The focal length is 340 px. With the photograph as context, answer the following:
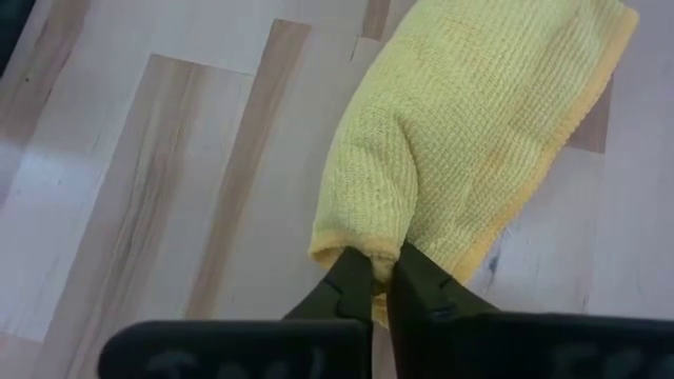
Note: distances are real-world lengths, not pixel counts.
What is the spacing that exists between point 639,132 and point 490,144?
0.054m

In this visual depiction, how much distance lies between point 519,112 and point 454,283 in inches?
2.78

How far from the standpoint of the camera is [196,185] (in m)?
0.115

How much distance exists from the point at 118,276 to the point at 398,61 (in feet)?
0.379

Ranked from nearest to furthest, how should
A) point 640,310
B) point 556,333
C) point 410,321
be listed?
point 556,333 → point 410,321 → point 640,310

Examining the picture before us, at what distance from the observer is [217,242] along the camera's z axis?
112 mm

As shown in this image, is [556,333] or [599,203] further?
[599,203]

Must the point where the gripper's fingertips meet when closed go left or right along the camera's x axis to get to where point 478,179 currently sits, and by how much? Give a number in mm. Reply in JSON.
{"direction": "right", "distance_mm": 37}

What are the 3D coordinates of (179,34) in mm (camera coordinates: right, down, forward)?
(-57, -58, 125)

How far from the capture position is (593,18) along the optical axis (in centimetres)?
11.5

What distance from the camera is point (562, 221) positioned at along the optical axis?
111 millimetres

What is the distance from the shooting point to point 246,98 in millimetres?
119

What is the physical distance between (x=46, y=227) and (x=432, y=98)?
0.441ft

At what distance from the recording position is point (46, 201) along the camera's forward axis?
0.378 ft

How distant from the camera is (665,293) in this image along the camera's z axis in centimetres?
10.7

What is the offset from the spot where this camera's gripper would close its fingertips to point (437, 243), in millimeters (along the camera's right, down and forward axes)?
(22, -1, 1)

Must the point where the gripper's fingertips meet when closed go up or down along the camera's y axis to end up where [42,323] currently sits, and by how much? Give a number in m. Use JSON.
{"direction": "down", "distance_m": 0.024}

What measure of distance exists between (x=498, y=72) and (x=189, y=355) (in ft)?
0.372

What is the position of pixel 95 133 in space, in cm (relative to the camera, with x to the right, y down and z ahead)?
(-8.4, -2.0, 11.9)

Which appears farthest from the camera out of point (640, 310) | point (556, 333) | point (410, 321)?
point (640, 310)

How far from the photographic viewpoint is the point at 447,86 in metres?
0.108

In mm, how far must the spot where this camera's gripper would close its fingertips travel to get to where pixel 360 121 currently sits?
41

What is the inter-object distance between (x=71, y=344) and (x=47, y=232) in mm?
38

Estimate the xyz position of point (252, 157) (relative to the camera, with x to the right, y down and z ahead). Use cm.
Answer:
(-2.8, -1.1, 11.6)

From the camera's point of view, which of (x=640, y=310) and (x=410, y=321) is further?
(x=640, y=310)

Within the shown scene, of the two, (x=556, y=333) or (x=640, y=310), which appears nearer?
(x=556, y=333)

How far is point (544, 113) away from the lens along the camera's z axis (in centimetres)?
11.3
